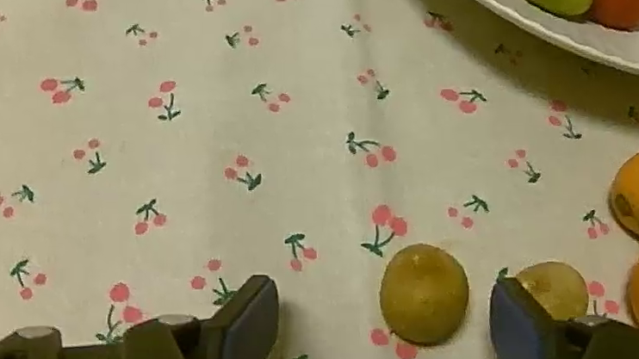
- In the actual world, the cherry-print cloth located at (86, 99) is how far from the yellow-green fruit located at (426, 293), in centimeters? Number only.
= 13.6
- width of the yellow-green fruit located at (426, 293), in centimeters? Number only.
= 2.4
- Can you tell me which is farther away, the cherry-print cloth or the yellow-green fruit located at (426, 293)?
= cherry-print cloth
